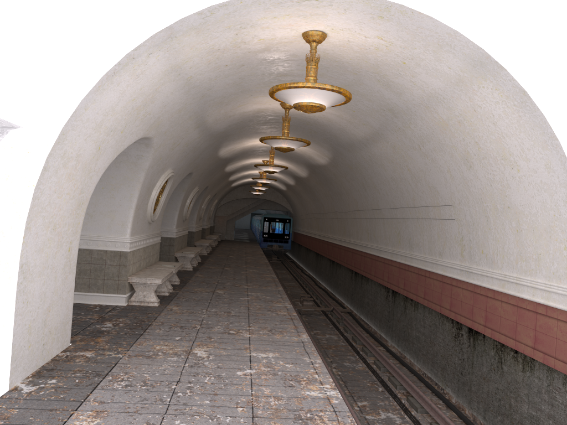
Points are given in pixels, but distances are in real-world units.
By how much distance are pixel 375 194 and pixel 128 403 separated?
29.4 ft

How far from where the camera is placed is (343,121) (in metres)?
9.85

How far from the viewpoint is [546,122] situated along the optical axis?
4.97 meters

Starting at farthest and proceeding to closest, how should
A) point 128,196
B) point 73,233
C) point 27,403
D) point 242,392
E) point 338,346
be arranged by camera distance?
1. point 338,346
2. point 128,196
3. point 73,233
4. point 242,392
5. point 27,403

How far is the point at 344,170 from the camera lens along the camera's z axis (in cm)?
1370

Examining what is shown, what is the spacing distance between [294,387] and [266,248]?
3023 centimetres

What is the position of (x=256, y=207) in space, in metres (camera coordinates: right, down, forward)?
(-2.01, -0.39, 36.04)

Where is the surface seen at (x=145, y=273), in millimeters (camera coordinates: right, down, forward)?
(-2715, 1191, 9649)

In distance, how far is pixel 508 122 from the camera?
5.55m

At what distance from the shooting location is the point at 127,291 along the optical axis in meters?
8.93

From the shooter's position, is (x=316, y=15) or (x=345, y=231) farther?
(x=345, y=231)

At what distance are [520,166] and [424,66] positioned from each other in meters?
1.65

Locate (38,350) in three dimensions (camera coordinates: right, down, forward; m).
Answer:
(-2.56, 1.44, 5.13)

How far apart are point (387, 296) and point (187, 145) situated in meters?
6.04

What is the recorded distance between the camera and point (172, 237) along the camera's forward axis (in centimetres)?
1481

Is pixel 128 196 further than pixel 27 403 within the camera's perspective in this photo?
Yes

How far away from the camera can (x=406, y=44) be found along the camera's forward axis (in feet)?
18.5

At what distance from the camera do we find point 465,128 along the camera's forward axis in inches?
254

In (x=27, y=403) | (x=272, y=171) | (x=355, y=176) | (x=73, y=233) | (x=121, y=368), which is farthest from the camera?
(x=272, y=171)

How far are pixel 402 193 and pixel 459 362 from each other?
3.64 metres

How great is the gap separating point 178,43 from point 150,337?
3895mm

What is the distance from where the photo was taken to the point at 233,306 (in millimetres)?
9451

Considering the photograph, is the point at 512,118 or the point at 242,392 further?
the point at 512,118
